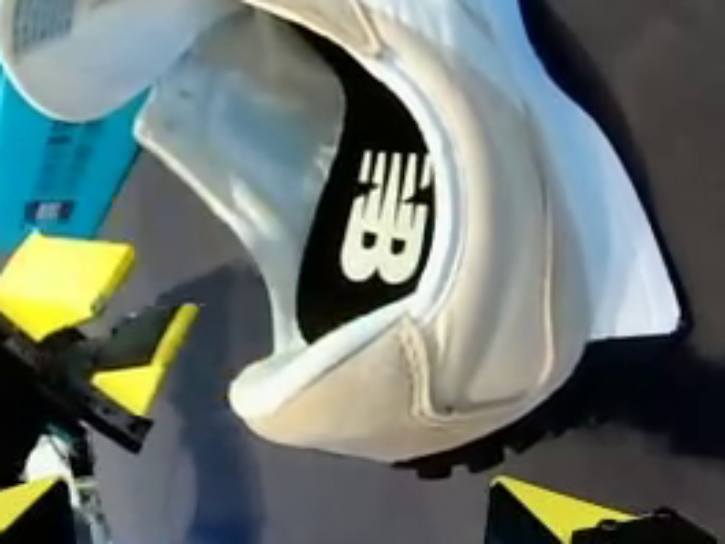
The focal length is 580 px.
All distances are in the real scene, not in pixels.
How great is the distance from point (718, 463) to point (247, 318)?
0.287 m

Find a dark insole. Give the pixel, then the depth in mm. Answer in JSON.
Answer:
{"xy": [387, 222], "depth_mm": 164}

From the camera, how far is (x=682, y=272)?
6.23 inches

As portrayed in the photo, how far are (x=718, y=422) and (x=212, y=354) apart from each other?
342 millimetres

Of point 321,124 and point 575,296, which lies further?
point 321,124

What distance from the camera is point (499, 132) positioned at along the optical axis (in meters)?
0.132

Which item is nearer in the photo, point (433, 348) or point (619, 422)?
point (433, 348)

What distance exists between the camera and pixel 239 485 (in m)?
0.389

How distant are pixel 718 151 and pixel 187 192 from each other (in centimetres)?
36.9

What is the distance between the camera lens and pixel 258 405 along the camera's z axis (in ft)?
0.388

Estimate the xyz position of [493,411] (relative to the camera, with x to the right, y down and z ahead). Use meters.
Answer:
(0.032, 0.033, 0.131)

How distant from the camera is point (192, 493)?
18.21 inches

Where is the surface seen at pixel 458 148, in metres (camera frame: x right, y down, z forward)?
(0.021, -0.027, 0.124)

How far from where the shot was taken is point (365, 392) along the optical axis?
119 millimetres

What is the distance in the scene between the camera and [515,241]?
130 mm

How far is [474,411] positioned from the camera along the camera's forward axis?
0.128 meters

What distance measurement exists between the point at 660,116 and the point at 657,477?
0.114m

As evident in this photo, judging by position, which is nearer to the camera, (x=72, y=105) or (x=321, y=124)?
(x=72, y=105)
